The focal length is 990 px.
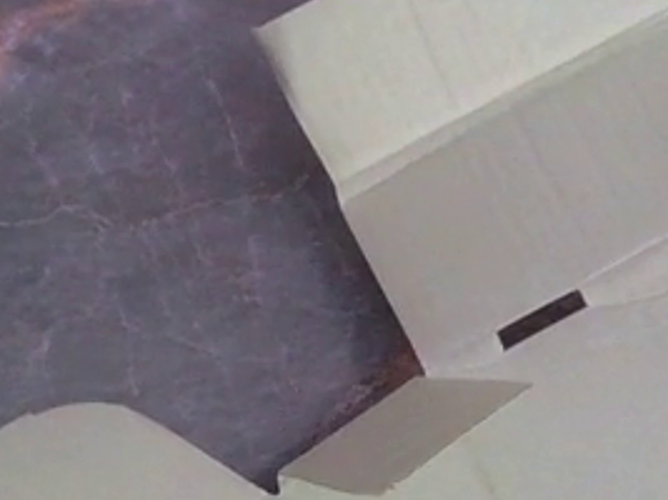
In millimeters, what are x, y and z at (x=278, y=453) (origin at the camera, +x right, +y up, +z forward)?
(-12, -45, 214)

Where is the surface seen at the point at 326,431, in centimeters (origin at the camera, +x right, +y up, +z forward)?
(-0.1, -4.1, 21.9)

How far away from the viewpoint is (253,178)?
0.757 feet

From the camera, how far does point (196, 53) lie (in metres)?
0.235

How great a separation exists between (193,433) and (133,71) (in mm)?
82

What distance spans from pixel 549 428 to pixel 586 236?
0.144 feet

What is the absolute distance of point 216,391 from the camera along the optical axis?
214mm

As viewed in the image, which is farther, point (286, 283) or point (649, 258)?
point (286, 283)

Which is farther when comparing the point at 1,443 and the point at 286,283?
the point at 286,283

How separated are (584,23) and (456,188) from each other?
42mm

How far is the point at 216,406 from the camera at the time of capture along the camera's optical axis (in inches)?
8.40

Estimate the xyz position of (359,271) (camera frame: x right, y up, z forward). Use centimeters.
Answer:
(0.6, -0.5, 23.2)

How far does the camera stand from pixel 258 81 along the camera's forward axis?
0.782ft

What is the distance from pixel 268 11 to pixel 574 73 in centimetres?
7.9

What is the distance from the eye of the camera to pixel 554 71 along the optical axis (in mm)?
204

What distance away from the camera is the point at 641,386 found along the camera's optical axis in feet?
0.694

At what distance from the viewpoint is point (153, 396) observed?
21.0 centimetres

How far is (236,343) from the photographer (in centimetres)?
21.9

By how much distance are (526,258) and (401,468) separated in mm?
55
